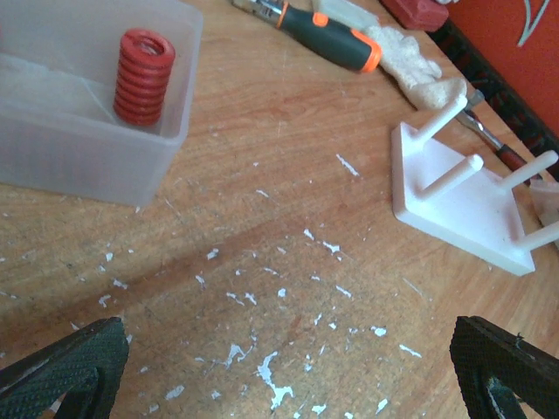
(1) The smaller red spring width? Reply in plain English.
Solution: The true width of the smaller red spring is 3.1 centimetres.
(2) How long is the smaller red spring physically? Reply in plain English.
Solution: The span of the smaller red spring along its longest direction is 5.9 centimetres.
